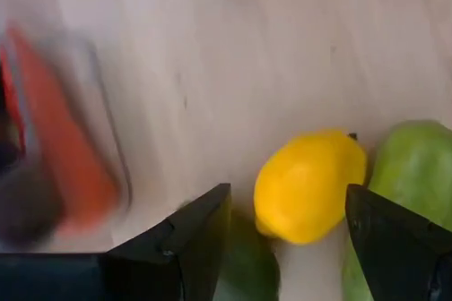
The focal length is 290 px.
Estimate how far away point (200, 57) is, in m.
0.192
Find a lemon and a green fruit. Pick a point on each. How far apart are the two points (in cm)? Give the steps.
Lemon: at (305, 176), depth ≈ 13.7 cm
Green fruit: at (249, 276), depth ≈ 13.8 cm
Difference across the image ≈ 5.5 cm
Depth difference = 13.8 - 13.7 = 0.1 cm
Total distance = √(difference across the image² + depth difference²) = √(5.5² + 0.1²) = 5.5 cm
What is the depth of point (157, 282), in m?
0.048
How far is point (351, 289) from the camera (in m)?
0.147
